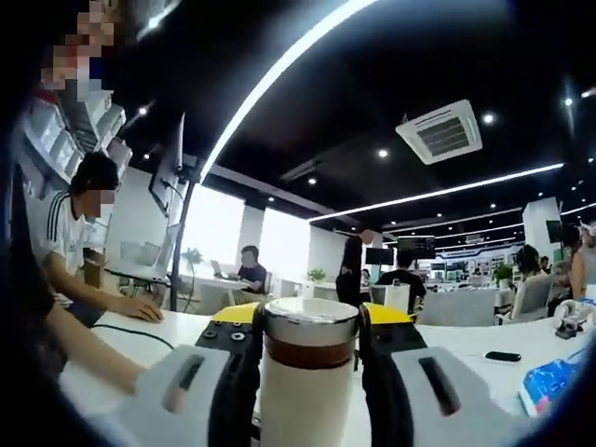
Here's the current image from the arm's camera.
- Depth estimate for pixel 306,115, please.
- 240.8 centimetres
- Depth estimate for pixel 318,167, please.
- 356.4 centimetres
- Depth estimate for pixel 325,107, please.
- 223.1 centimetres
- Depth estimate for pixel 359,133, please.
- 259.8 centimetres
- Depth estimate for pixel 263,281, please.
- 241.2 centimetres
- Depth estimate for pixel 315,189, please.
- 444.0 centimetres
